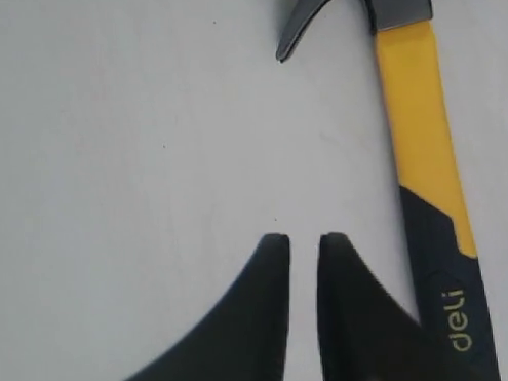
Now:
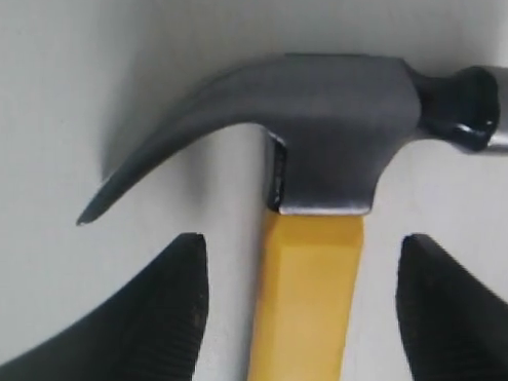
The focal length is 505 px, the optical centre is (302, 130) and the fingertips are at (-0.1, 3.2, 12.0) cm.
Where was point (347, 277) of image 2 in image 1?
[431, 57]
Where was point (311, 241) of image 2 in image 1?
[400, 42]
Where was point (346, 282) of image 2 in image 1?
[431, 61]
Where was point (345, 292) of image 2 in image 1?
[433, 67]
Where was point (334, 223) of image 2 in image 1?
[411, 27]
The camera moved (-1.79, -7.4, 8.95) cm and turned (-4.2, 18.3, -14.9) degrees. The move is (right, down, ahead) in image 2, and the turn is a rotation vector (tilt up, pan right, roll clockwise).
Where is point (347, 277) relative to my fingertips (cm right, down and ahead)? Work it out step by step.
In image 1: (431, 57)
Lens distortion: small
With the camera's turn undone = (431, 57) rotated by (4.2, -18.3, 14.9) degrees = (288, 36)
Parallax in y = 36 - 277 = -241 px
Pixels from centre = 36 - 130 = -94 px
Depth = (focal length * move down - pixels from centre * move ahead) / parallax = (505 * (-7.4) - (-94) * 8.95) / (-241) = (-3737 - (-841.3)) / (-241) = -2895.7 / (-241) = 12.0 cm
Right of the camera = (x - centre x) * depth / focal length = (347 - 302) * 12.0 / 505 = 1.1 cm
Down from the camera = (y - centre y) * depth / focal length = (277 - 130) * 12.0 / 505 = 3.5 cm
Offset = (right, down, depth) - fingertips = (1.1, 3.5, 12.0) - (-0.1, 3.2, 12.0) = (1.2, 0.3, 0.0) cm
Between the fingers? yes
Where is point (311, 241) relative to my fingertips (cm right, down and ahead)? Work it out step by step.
In image 1: (400, 42)
Lens distortion: small
With the camera's turn undone = (400, 42) rotated by (4.2, -18.3, 14.9) degrees = (263, 13)
Parallax in y = 13 - 241 = -228 px
Pixels from centre = 13 - 130 = -117 px
Depth = (focal length * move down - pixels from centre * move ahead) / parallax = (505 * (-7.4) - (-117) * 8.95) / (-228) = (-3737 - (-1047.15)) / (-228) = -2689.85 / (-228) = 11.8 cm
Right of the camera = (x - centre x) * depth / focal length = (311 - 302) * 11.8 / 505 = 0.2 cm
Down from the camera = (y - centre y) * depth / focal length = (241 - 130) * 11.8 / 505 = 2.6 cm
Offset = (right, down, depth) - fingertips = (0.2, 2.6, 11.8) - (-0.1, 3.2, 12.0) = (0.3, -0.6, -0.2) cm
Between the fingers? yes
